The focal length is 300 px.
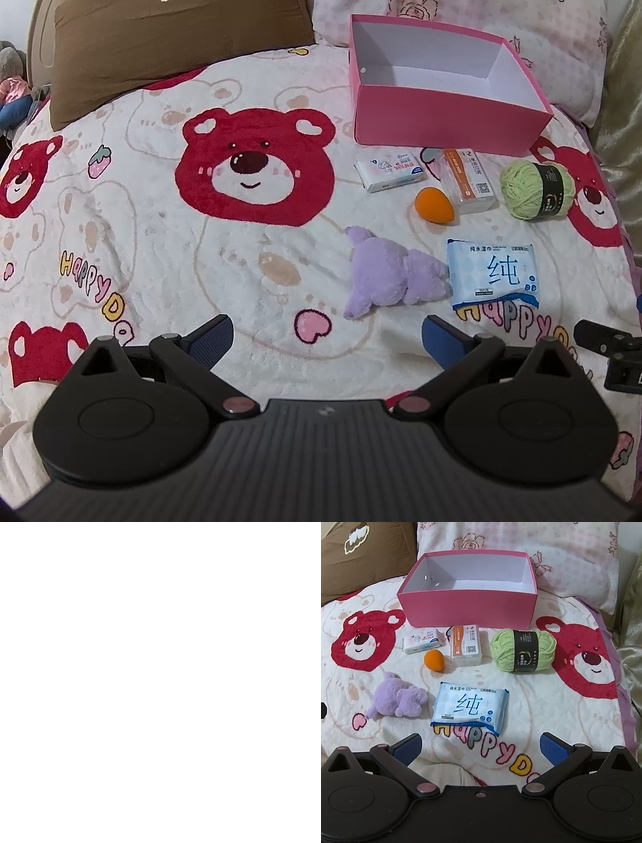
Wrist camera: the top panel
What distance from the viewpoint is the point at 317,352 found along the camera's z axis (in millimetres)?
294

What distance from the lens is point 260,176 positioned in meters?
0.388

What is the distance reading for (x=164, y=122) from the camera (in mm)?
441

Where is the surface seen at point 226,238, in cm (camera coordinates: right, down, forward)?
(-11.7, -1.1, 34.9)

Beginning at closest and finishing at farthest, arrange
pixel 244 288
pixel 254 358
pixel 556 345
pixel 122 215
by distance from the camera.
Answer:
1. pixel 556 345
2. pixel 254 358
3. pixel 244 288
4. pixel 122 215

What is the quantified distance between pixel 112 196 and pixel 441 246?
0.483 m

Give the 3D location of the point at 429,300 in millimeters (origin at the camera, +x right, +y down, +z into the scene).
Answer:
(112, 56, 305)

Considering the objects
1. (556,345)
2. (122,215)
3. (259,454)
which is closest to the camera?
(259,454)

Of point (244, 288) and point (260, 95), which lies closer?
point (244, 288)

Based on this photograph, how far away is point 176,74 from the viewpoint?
1.562ft

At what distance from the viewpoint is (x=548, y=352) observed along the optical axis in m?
0.070

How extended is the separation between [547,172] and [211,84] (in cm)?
56.7

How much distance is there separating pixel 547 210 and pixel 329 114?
35.2 cm

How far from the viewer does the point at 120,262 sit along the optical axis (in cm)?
33.2

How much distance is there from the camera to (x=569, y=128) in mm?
423

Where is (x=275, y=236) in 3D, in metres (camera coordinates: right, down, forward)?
(-0.057, -0.013, 0.349)

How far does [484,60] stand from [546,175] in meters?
0.284

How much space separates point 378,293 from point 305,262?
3.57 inches

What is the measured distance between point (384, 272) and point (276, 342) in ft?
0.431

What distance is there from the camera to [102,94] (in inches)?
17.54

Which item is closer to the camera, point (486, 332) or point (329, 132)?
point (486, 332)

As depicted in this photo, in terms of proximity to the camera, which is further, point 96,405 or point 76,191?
point 76,191

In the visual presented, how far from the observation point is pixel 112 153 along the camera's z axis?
0.418m
